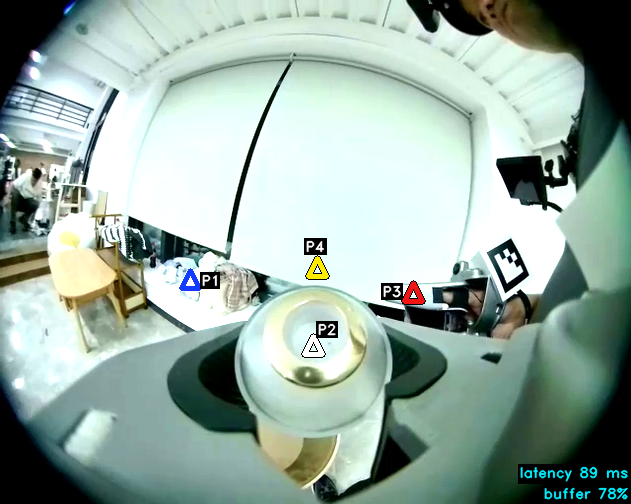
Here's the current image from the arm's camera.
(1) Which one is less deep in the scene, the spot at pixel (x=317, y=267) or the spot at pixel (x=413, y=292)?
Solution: the spot at pixel (x=413, y=292)
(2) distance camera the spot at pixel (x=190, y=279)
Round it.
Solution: 0.87 m
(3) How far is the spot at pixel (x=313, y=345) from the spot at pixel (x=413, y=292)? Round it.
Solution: 0.16 m
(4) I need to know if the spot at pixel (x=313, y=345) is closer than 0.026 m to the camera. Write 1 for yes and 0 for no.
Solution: 0
